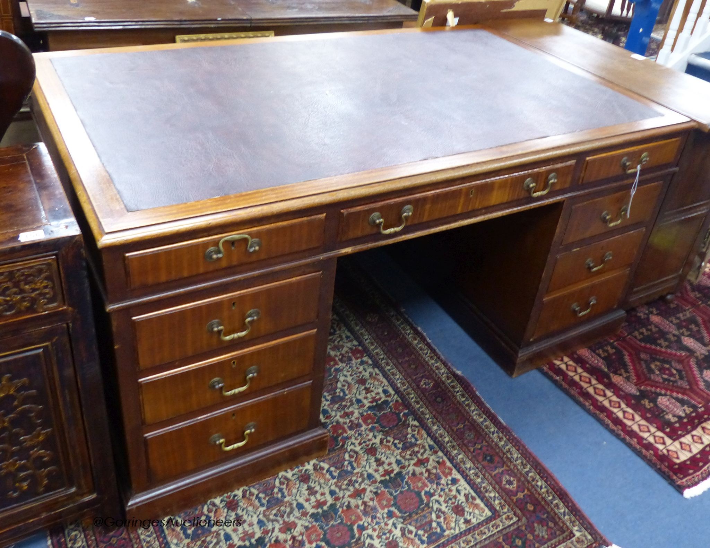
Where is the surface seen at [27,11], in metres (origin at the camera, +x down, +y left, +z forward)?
(-0.94, 1.18, 2.33)

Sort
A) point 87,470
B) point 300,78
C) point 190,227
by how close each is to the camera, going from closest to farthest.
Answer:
point 190,227, point 87,470, point 300,78

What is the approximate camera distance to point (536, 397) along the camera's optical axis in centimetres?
211

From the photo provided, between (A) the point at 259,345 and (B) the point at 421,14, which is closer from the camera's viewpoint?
(A) the point at 259,345

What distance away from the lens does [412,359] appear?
218cm

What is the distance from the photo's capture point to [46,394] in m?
1.29

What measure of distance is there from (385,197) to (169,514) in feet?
3.16

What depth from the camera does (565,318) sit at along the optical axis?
7.02 feet

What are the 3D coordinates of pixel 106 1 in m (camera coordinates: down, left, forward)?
(-0.99, 0.90, 2.35)

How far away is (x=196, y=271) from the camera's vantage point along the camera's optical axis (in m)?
1.25

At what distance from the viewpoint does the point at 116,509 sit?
62.1 inches

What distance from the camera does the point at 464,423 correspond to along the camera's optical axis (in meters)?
1.97

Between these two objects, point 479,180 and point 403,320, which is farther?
point 403,320

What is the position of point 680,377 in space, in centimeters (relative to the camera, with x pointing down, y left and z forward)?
(36, -112, 223)

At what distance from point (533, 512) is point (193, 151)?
127 centimetres

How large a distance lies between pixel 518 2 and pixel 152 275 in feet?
6.22

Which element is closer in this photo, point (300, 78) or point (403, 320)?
point (300, 78)

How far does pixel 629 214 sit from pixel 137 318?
1.48 metres

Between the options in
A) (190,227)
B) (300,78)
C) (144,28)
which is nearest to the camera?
(190,227)

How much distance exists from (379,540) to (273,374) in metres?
0.51

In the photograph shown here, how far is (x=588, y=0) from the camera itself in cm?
587

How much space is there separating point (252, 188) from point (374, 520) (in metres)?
0.93

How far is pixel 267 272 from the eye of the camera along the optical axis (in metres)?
1.35
